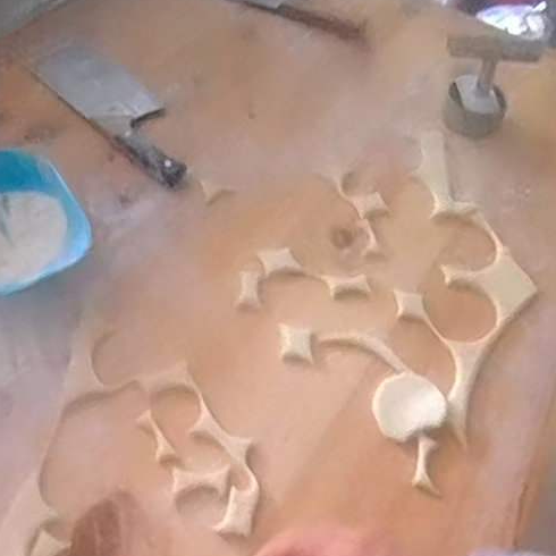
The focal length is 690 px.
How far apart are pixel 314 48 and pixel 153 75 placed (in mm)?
221

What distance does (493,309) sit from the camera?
67.3 cm

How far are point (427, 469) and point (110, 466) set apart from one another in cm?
25.5

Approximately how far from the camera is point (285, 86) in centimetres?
86.1

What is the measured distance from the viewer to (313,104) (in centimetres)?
84.5

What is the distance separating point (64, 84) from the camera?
0.83m

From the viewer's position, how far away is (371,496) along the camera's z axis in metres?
0.55

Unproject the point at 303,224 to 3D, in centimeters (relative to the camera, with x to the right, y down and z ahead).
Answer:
(2.7, -5.7, 72.4)

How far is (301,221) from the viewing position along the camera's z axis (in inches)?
28.57

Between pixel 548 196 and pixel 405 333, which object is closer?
pixel 405 333

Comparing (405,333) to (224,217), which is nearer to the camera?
(405,333)

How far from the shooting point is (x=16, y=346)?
0.61 meters

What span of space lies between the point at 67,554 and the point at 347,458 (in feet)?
0.74

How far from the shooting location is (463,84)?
0.82 metres

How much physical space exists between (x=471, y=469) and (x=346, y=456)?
10.5 cm

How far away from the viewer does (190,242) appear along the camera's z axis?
0.69 meters

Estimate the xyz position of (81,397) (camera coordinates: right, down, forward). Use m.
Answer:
(-0.166, 0.101, 0.584)

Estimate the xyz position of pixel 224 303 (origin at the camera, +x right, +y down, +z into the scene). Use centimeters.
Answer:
(-5.1, 2.4, 64.8)

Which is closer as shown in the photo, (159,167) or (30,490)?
(30,490)

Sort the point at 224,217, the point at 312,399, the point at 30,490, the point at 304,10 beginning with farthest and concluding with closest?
the point at 304,10 > the point at 224,217 > the point at 312,399 > the point at 30,490

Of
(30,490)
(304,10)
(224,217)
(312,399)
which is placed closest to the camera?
(30,490)

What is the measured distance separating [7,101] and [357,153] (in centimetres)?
41.5

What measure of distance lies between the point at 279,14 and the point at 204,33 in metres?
0.12
